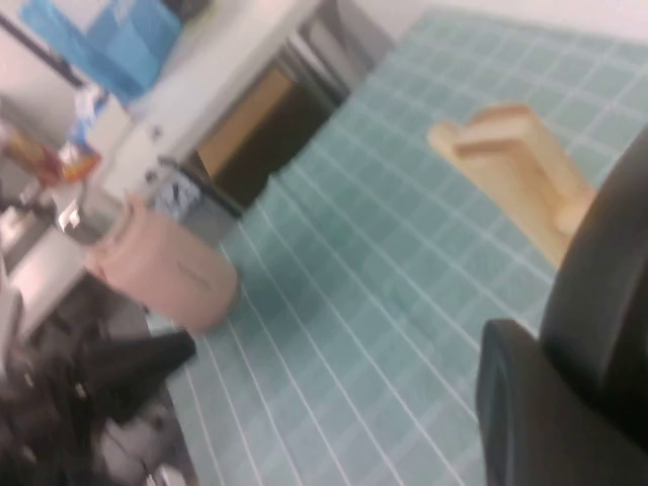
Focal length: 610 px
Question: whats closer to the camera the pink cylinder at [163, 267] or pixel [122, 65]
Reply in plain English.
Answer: The pink cylinder at [163, 267] is closer to the camera.

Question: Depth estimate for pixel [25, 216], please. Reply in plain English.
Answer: Close to 151.8 cm.

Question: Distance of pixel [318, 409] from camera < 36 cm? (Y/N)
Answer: N

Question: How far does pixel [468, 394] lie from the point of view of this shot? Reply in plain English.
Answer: Depth: 50.9 cm.

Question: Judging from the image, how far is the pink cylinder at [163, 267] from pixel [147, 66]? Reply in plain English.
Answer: ~95.0 cm

